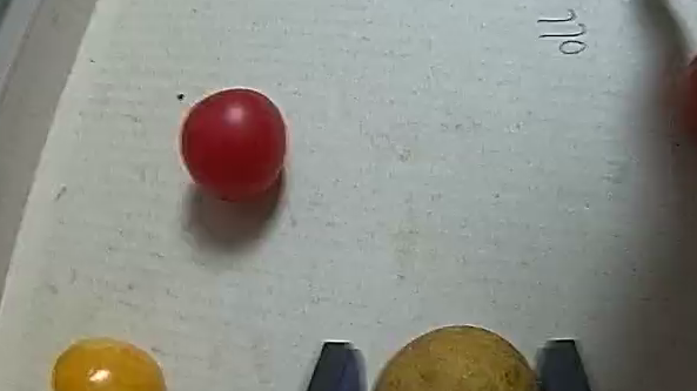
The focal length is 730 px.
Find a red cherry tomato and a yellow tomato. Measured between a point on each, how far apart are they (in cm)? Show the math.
Red cherry tomato: pixel (238, 129), depth ≈ 13.3 cm
Yellow tomato: pixel (106, 389), depth ≈ 11.6 cm
Difference across the image ≈ 5.2 cm
Depth difference = 13.3 − 11.6 = 1.7 cm
Distance = √(difference across the image² + depth difference²) = √(5.2² + 1.7²) = 5.5 cm
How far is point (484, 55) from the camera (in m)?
0.155
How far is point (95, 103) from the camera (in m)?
0.159
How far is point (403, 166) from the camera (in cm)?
14.7
